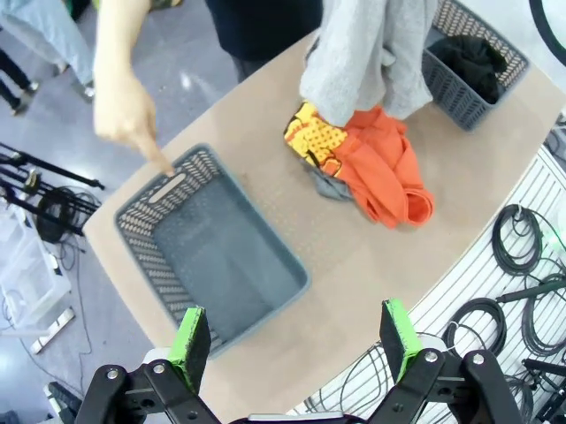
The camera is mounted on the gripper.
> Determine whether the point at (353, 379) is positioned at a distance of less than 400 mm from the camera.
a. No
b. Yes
a
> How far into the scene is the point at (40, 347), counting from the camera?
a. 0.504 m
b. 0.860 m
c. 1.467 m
c
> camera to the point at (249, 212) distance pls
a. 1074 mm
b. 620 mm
b
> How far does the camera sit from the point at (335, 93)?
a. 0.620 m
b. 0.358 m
b
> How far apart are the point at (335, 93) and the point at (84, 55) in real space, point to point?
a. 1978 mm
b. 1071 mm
a
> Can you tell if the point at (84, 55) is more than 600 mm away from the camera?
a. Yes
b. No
a
